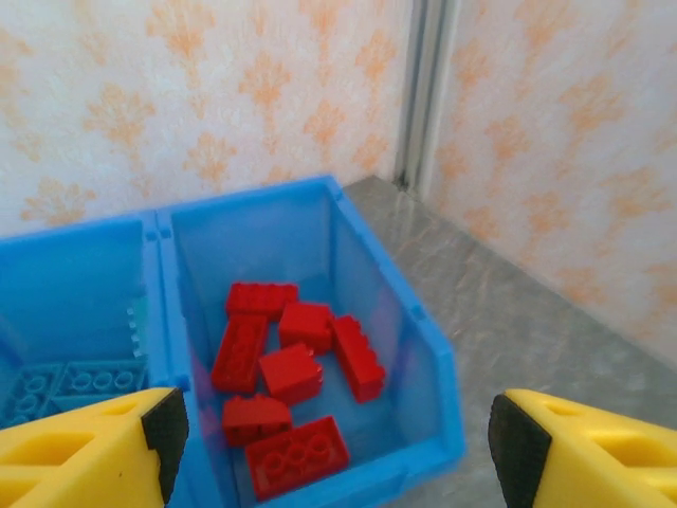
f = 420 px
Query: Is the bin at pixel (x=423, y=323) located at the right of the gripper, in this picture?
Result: yes
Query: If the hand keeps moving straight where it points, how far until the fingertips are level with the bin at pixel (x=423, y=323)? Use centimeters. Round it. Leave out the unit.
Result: 14
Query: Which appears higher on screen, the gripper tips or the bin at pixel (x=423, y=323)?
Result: the bin at pixel (x=423, y=323)
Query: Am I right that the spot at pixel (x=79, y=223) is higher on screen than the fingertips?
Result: yes
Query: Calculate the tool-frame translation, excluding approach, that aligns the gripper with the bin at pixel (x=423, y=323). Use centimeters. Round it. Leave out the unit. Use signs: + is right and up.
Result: 5, -7
